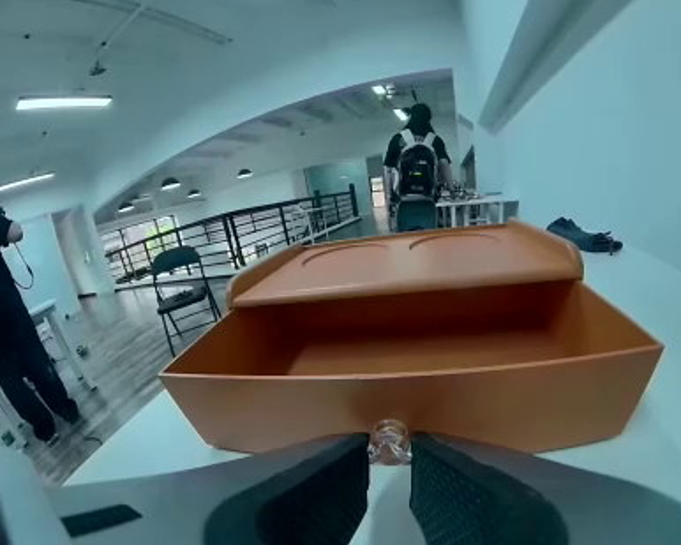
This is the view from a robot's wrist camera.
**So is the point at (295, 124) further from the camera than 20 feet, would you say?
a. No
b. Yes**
a. No

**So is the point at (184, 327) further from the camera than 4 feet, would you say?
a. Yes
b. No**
a. Yes

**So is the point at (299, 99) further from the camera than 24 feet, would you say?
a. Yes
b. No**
b. No

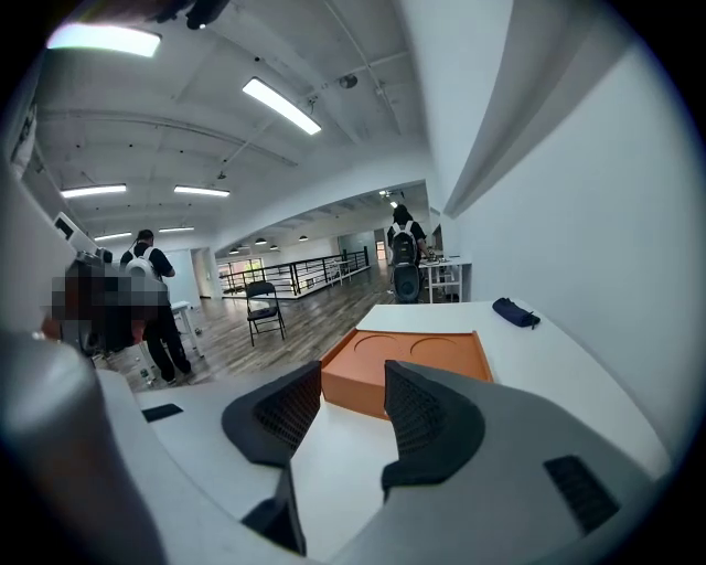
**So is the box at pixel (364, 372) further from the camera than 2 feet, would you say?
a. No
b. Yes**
a. No

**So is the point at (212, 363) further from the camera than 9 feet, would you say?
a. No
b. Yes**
a. No

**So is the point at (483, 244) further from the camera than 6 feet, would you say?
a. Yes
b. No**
b. No

